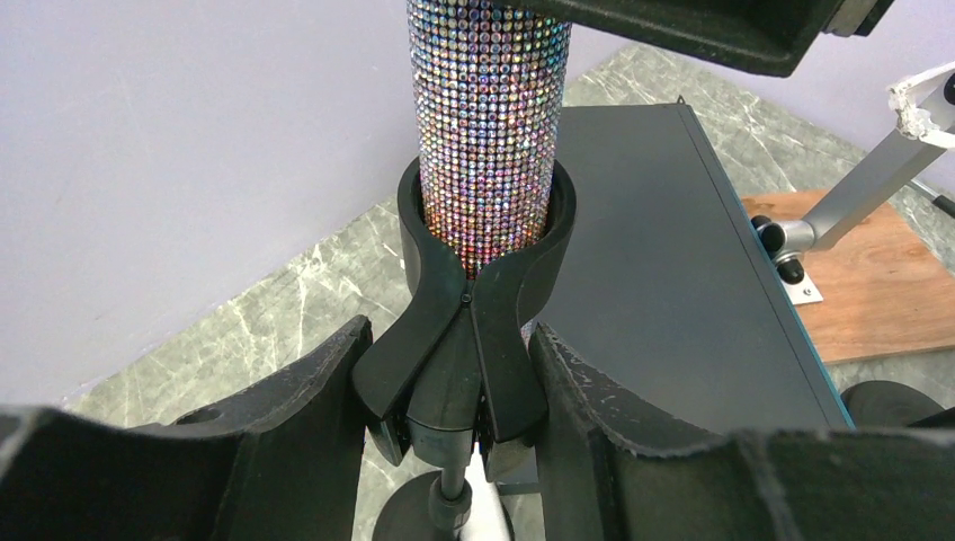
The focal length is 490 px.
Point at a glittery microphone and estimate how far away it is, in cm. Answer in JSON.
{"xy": [489, 50], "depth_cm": 10.3}
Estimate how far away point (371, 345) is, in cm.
11.9
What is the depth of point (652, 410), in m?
0.084
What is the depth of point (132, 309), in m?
0.426
